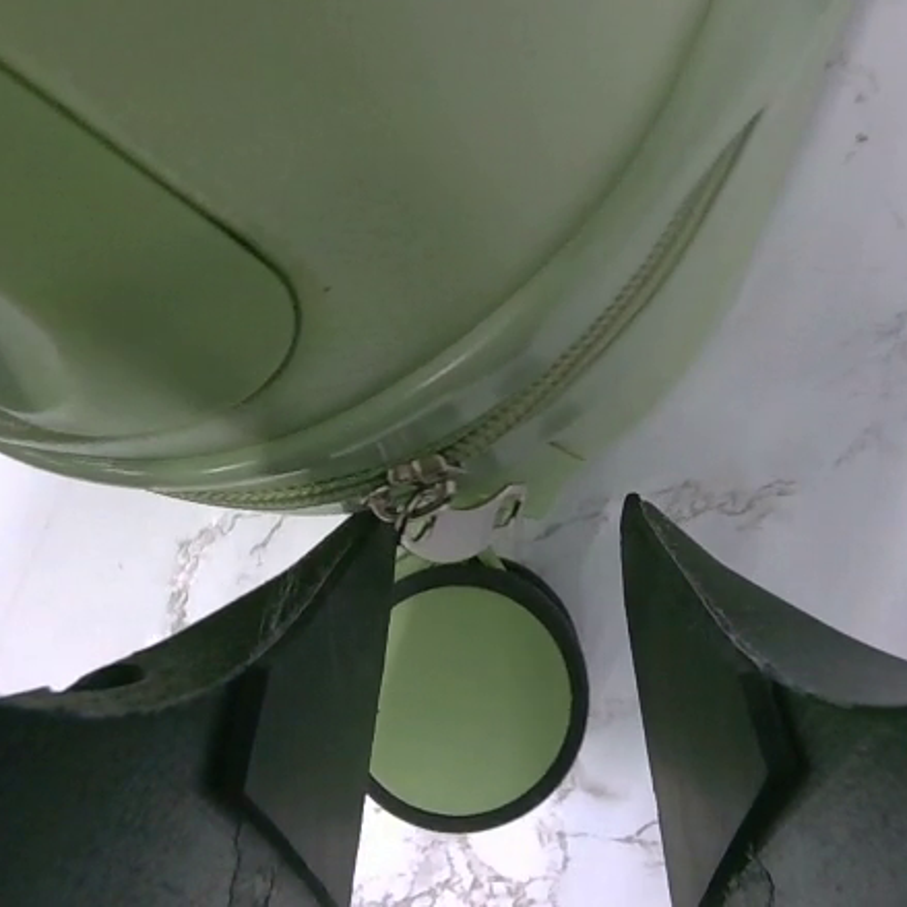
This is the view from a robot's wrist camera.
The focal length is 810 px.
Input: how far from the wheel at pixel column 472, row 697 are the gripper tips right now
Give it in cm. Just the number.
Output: 4
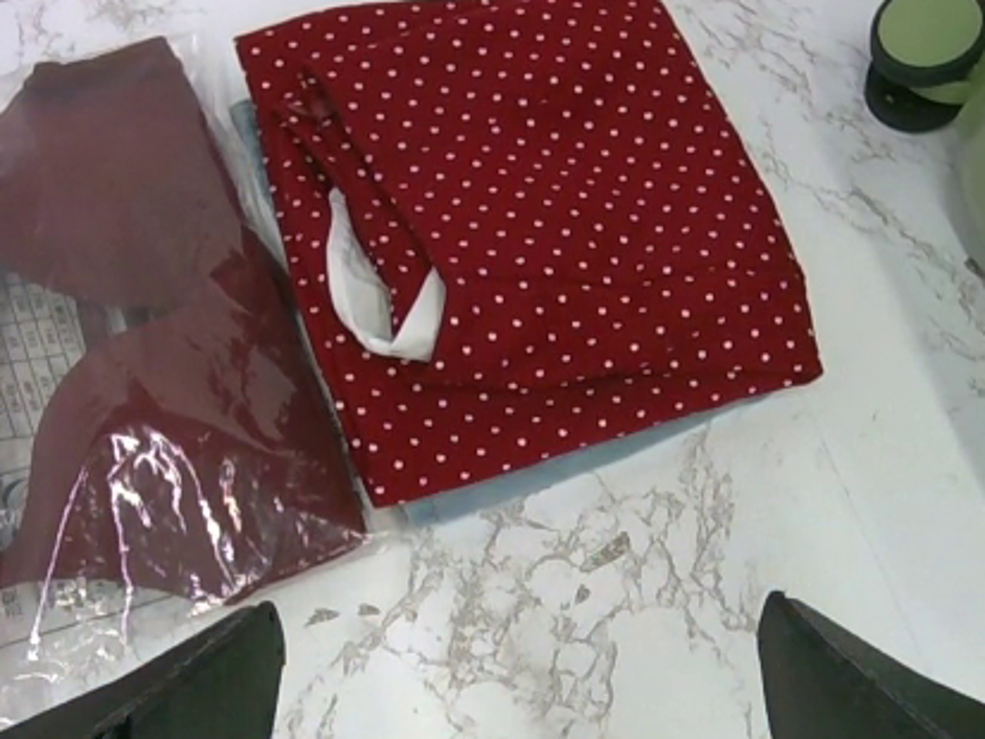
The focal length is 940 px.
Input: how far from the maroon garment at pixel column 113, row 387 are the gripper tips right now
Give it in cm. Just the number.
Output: 31
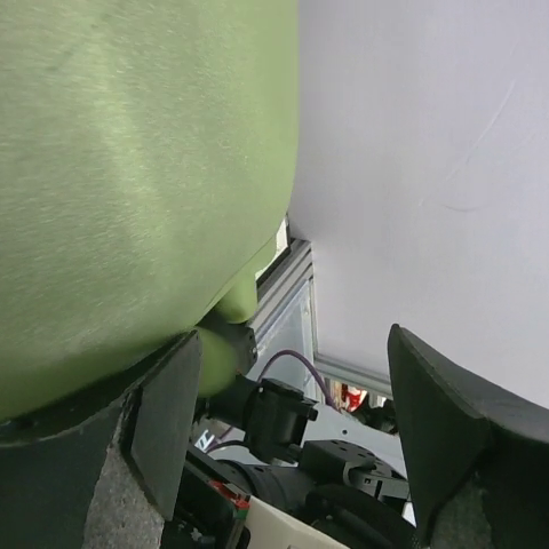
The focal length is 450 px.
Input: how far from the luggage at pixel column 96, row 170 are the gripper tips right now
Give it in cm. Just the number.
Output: 8
